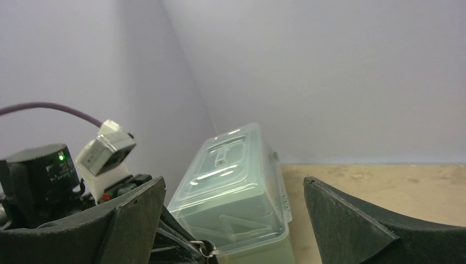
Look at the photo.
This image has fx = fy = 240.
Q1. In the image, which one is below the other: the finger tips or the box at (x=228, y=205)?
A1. the box at (x=228, y=205)

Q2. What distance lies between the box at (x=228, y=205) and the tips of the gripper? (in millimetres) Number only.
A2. 276

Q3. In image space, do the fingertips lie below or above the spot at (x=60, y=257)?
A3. above

